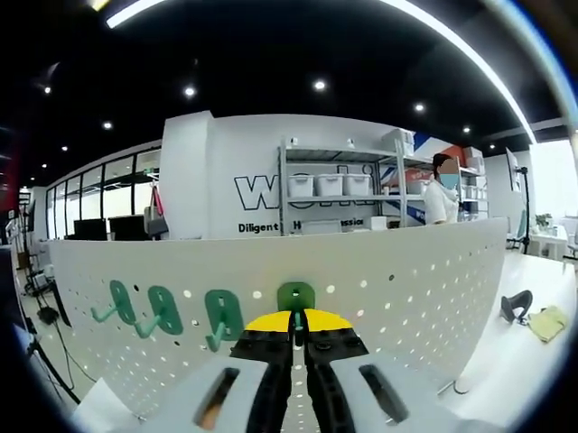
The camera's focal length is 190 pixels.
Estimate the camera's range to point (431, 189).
approximately 1.20 m

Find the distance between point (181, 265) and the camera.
approximately 0.11 m

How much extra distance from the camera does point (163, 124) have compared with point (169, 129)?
approximately 0.39 m

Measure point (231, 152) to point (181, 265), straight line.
approximately 2.61 m

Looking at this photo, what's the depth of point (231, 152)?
approximately 2.40 m

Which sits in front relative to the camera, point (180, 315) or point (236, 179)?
point (180, 315)

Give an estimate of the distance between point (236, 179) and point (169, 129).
approximately 1.27 m

